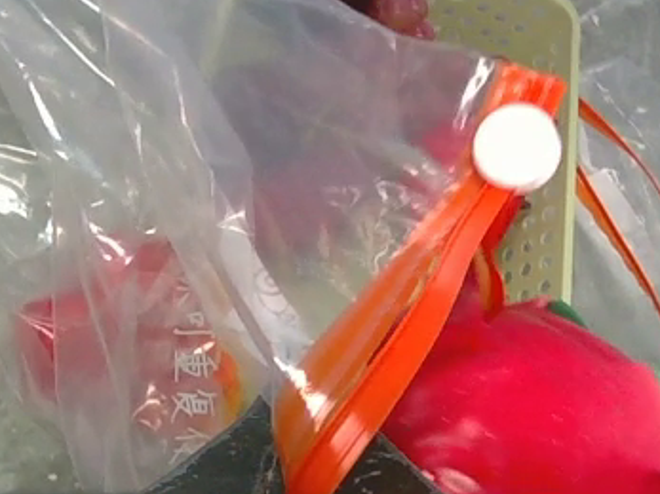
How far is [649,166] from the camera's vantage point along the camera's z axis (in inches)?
22.65

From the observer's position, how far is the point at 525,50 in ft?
1.585

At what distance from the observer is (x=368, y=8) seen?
405mm

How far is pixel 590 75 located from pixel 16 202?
1.390 feet

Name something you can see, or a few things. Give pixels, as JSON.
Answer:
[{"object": "clear zip-top bag", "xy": [86, 149]}]

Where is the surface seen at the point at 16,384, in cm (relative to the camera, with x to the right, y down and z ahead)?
(-13.8, 6.1, 32.7)

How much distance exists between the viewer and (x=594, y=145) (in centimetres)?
45.8

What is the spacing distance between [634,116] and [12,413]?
0.493 m

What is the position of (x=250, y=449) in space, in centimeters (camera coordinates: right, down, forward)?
(-1.1, 2.9, 10.4)

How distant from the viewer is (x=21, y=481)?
316mm

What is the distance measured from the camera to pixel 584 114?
44.7cm

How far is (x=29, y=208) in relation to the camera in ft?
1.166

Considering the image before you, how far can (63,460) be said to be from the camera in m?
0.326
